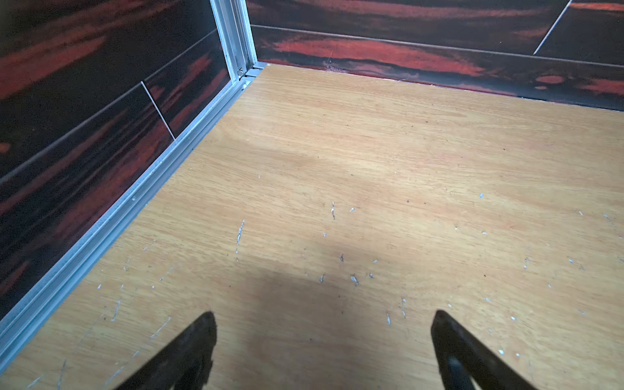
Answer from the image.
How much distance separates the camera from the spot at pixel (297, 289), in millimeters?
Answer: The spot at pixel (297, 289) sits about 169 mm away.
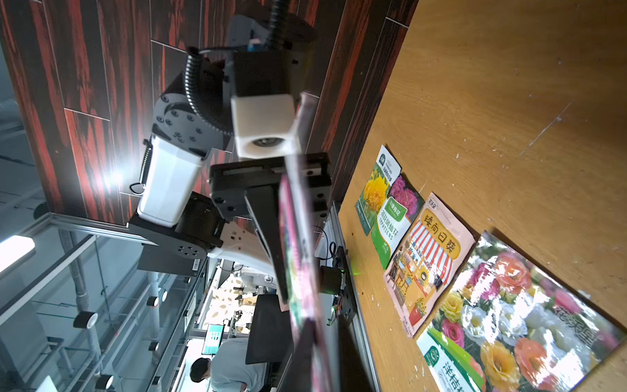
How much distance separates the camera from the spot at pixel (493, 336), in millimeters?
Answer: The spot at pixel (493, 336) sits about 222 mm away.
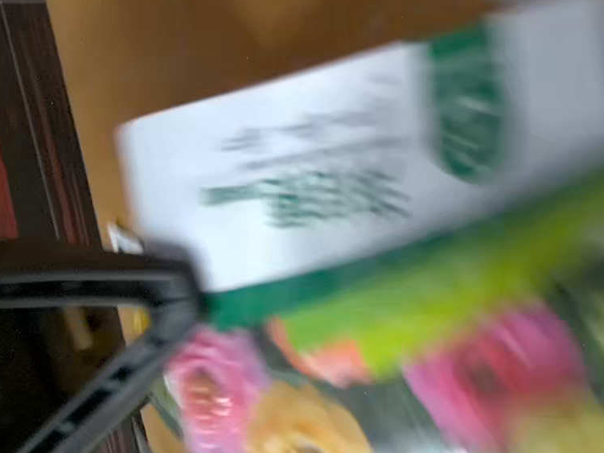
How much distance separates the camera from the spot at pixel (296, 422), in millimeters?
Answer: The spot at pixel (296, 422) sits about 127 mm away.
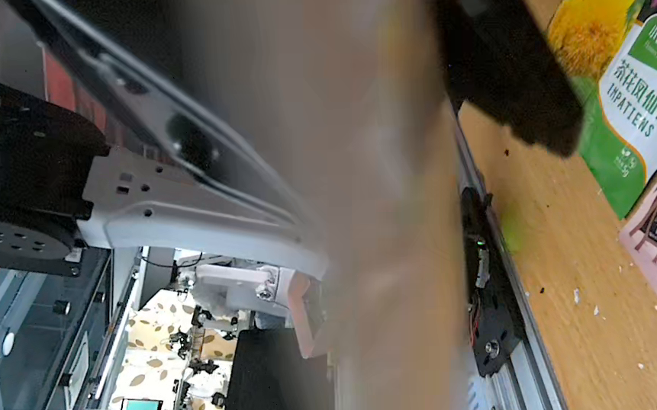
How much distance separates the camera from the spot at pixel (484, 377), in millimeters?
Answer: The spot at pixel (484, 377) sits about 444 mm away.
